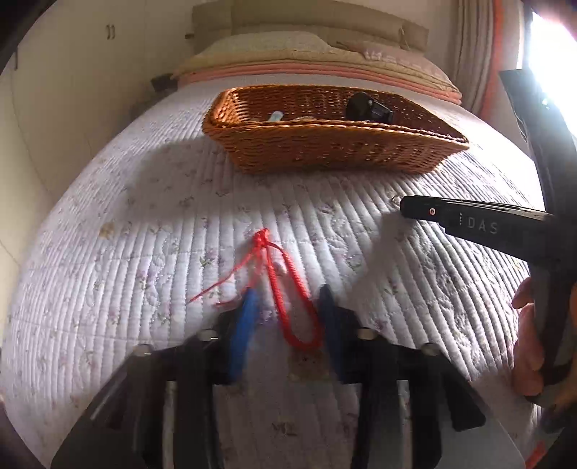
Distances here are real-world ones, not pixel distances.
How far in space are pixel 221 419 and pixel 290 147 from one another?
19.5 centimetres

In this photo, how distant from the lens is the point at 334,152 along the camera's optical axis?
18.9cm

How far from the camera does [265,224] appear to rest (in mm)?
169

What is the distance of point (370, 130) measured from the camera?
15.5 cm

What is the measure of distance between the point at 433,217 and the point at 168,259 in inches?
7.89

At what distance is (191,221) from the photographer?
0.17m

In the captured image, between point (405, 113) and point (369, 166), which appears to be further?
point (405, 113)

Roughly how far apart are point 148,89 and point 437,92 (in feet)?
7.21

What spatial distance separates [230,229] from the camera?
0.16m

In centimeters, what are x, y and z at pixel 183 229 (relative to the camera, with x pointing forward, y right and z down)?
(16.4, -8.4, -0.7)

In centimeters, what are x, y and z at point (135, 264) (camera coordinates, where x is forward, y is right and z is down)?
(13.9, -11.6, 2.0)

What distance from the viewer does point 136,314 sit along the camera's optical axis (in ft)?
0.37

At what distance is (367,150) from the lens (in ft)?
0.62

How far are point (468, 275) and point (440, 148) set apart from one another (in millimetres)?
129

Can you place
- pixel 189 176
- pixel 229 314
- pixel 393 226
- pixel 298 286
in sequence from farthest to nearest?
pixel 189 176, pixel 393 226, pixel 298 286, pixel 229 314

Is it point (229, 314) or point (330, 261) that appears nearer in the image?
point (229, 314)

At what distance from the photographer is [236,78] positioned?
0.77 m
